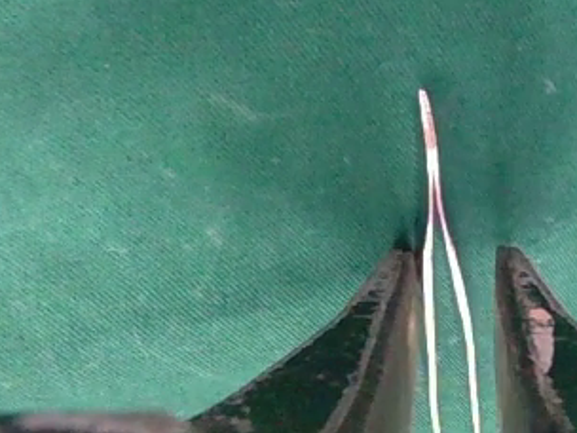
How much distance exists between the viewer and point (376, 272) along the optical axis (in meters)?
0.131

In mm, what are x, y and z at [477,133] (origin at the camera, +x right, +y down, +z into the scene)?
(31, -13, 130)

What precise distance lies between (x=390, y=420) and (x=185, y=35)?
5.9 cm

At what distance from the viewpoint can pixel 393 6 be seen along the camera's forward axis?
11.4cm

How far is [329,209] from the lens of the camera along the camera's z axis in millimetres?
136

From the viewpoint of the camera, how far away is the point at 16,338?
0.471 feet

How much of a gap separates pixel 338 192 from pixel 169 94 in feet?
0.103

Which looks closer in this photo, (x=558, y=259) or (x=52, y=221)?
(x=52, y=221)

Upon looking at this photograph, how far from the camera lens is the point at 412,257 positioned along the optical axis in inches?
5.53

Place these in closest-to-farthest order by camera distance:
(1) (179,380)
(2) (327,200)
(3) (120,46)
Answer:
(3) (120,46) → (2) (327,200) → (1) (179,380)

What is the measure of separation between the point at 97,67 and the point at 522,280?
0.218 ft

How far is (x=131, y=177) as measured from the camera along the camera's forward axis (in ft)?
0.416

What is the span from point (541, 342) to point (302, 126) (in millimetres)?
50

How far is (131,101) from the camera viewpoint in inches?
4.70

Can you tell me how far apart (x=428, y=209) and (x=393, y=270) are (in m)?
0.016

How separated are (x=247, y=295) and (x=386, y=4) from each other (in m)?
0.056

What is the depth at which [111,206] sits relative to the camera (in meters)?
0.130

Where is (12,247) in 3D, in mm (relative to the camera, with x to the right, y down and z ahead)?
(-39, 4, 132)

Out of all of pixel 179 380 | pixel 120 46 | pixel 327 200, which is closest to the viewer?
pixel 120 46

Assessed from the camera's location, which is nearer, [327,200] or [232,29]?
[232,29]

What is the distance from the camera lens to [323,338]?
0.103 metres

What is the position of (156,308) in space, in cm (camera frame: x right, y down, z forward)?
(-2.1, 1.5, 14.4)

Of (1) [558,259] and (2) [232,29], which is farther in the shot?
(1) [558,259]
